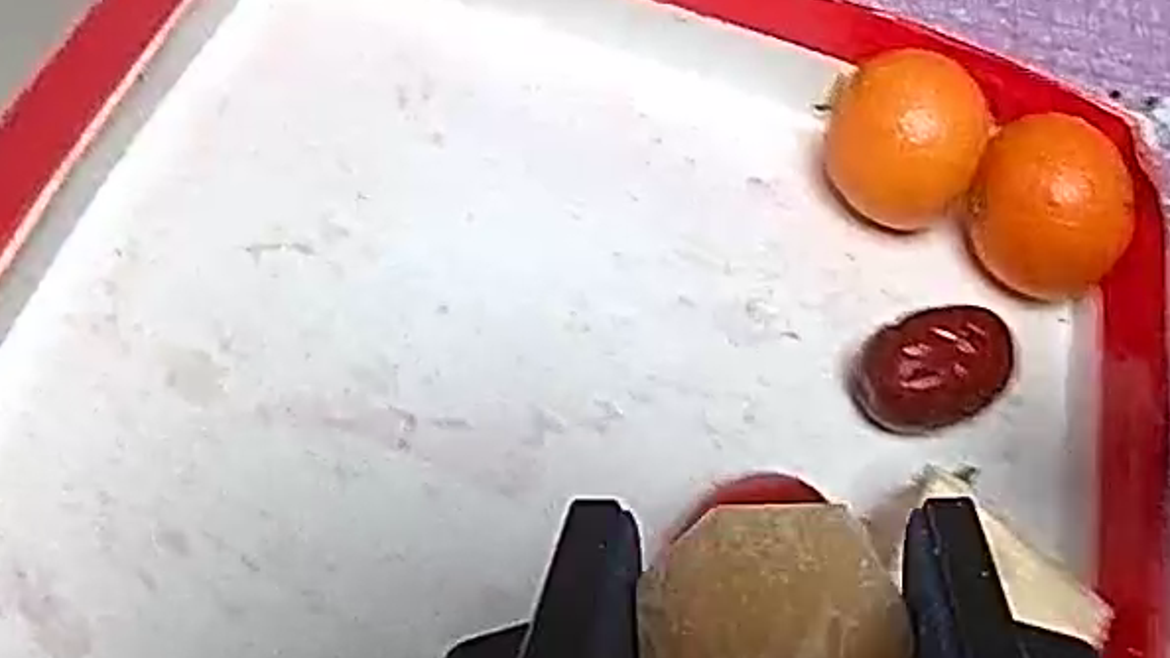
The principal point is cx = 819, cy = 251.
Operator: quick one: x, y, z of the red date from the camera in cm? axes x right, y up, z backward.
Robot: [2.9, -2.5, -20.7]
